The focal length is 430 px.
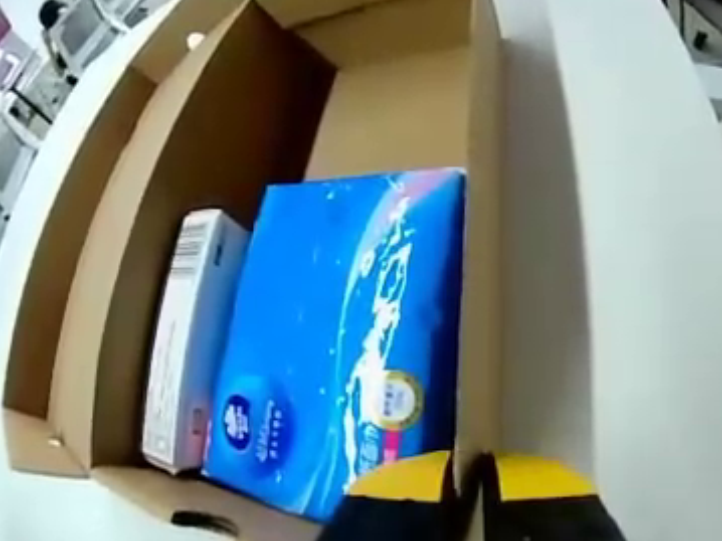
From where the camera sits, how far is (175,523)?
0.117 m

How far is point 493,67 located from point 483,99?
5.0cm

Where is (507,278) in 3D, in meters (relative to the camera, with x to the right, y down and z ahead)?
(0.069, 0.004, 0.192)

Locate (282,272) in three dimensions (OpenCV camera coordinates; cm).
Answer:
(-3.3, 0.1, 17.5)

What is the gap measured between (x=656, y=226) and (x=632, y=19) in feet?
0.573

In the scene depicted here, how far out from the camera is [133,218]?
0.186 meters

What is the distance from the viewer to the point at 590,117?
0.668 feet

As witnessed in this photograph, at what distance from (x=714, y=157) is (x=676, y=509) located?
0.593 feet

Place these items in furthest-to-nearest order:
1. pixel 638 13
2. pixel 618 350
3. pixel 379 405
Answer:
pixel 638 13 → pixel 618 350 → pixel 379 405

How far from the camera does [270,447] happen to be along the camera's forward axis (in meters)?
0.148

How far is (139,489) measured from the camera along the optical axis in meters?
0.139

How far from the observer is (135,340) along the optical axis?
0.182 meters

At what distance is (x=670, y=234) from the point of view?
16.2 centimetres

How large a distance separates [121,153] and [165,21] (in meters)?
0.114

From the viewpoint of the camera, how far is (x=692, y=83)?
0.593 feet

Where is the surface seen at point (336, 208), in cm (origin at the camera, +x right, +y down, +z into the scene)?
(-1.0, -2.5, 17.4)

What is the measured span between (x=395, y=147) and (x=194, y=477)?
8.25 inches

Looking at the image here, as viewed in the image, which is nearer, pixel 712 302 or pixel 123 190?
pixel 712 302

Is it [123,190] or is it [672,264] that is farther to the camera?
[123,190]

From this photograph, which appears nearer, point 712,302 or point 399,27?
point 712,302

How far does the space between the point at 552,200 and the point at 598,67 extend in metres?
0.107

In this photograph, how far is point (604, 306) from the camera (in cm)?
16.6

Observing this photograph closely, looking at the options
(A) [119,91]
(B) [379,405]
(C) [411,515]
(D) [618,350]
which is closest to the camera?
(C) [411,515]
